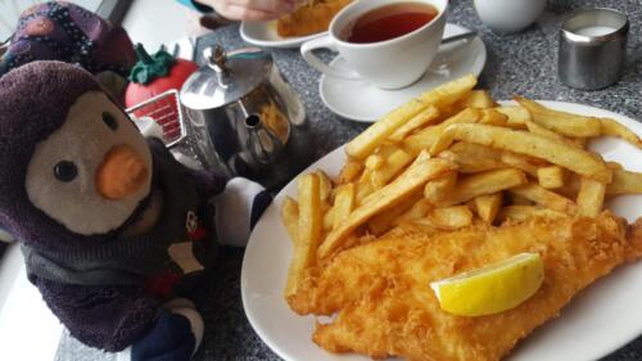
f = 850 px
distance from camera to the red decorative item?
A) 10.6 inches
B) 17.9 inches
C) 30.4 inches
D) 51.7 inches
-> C) 30.4 inches
does the camera sit more than 10 inches from the french fry at x=525, y=148
A) No
B) Yes
-> B) Yes
Which is at a greater distance from the camera, the white saucer at x=390, y=99 or the lemon wedge?
A) the lemon wedge
B) the white saucer
-> B) the white saucer
